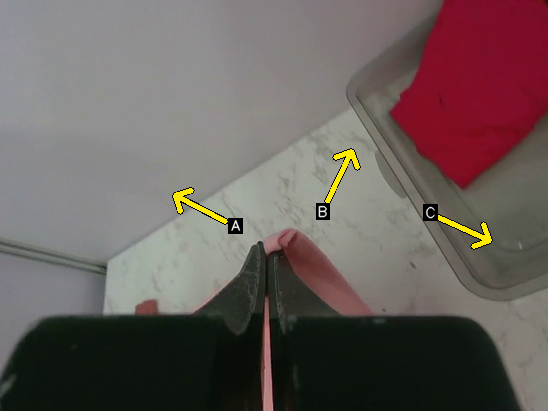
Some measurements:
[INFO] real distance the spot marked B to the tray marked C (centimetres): 28.1
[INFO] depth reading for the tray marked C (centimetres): 45.4
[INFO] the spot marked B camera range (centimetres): 64.0
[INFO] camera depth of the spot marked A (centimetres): 82.1
